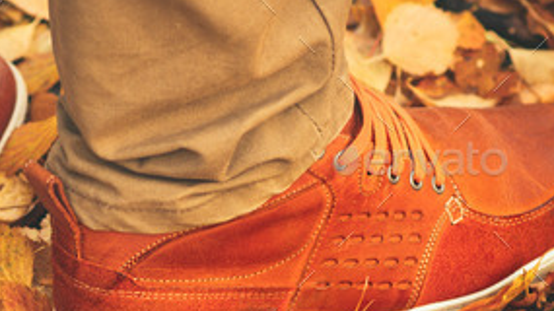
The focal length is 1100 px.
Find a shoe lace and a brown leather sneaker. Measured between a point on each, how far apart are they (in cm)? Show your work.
Shoe lace: at (391, 142), depth ≈ 52.7 cm
Brown leather sneaker: at (343, 241), depth ≈ 52.7 cm
Difference across the image ≈ 5.3 cm
Depth difference = 52.7 − 52.7 = 0.0 cm
Distance = √(difference across the image² + depth difference²) = √(5.3² + 0.0²) = 5.3 cm
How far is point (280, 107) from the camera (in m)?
0.468
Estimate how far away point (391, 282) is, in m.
0.546
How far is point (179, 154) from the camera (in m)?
0.469
